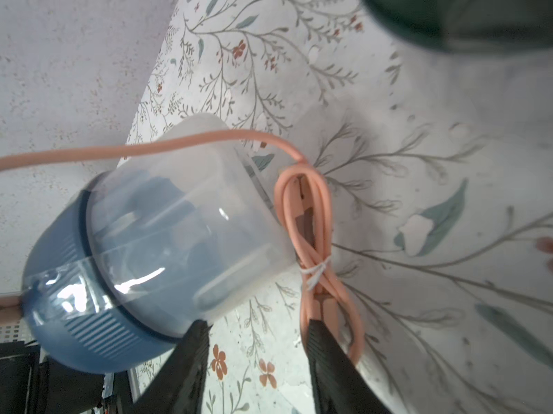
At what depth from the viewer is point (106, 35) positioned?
0.33 metres

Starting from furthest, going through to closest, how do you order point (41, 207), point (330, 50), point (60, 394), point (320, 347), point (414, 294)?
point (41, 207) → point (60, 394) → point (330, 50) → point (414, 294) → point (320, 347)

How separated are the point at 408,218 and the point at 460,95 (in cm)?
5.1

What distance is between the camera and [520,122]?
91 mm

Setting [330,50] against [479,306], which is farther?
[330,50]

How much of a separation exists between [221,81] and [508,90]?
195mm

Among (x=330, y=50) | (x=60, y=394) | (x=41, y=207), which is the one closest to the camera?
(x=330, y=50)

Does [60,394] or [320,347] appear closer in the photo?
[320,347]

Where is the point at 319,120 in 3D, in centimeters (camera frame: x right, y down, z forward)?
(2.5, -4.9, 14.1)

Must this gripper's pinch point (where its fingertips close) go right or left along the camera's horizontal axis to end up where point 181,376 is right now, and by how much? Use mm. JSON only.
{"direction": "left", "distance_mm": 20}

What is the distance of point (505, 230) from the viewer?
90mm

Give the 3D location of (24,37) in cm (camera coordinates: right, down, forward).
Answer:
(-33.9, -21.2, 27.8)

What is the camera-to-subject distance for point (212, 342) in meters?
0.17

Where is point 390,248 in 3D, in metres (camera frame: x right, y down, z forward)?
(0.051, 0.017, 0.111)

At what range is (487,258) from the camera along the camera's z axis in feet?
0.30

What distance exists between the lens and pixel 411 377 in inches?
3.95

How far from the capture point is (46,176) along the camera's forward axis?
1.238ft

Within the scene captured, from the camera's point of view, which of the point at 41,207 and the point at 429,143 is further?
the point at 41,207

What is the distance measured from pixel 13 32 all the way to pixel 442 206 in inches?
19.47

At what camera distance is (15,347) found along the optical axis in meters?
0.19

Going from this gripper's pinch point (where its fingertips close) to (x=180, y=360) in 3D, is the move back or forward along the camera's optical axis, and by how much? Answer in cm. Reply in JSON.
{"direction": "back", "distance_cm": 2.6}

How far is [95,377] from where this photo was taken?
23.5 cm

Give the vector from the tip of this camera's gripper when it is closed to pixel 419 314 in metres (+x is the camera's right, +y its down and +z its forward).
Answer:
(0.066, -0.008, 0.005)

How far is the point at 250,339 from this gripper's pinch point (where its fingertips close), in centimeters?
6.6

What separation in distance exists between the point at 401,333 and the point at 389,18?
0.14 m

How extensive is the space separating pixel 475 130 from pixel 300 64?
4.12 inches

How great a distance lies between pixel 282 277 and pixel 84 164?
0.46 meters
